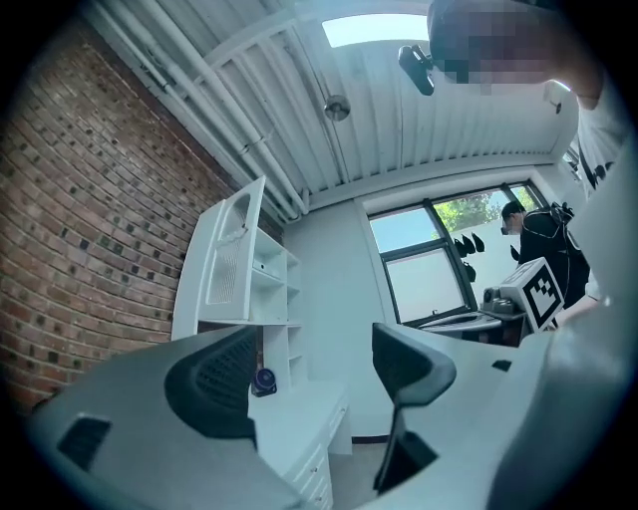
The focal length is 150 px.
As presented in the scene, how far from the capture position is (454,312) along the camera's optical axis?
1335mm

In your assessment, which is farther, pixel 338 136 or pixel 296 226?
pixel 296 226

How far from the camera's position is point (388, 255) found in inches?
71.80

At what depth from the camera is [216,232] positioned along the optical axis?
68.2 cm

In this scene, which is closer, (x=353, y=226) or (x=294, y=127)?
(x=294, y=127)

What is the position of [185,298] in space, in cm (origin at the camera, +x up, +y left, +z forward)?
(-21.9, 64.8, 57.0)

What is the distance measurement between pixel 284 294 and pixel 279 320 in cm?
21.8

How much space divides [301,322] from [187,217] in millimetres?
1282

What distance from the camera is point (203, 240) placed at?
698mm

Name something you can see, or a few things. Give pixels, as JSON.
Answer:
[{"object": "door", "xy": [234, 260]}]

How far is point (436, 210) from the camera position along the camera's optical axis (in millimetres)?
1830

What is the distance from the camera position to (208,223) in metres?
0.75

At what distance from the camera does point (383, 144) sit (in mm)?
1551

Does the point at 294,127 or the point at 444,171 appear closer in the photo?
the point at 294,127

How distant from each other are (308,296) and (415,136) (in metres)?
2.37

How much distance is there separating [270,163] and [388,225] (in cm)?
171.7

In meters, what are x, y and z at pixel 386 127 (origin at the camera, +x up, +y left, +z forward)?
(1.448, -0.758, 1.338)

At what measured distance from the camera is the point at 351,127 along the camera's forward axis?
1.36 meters
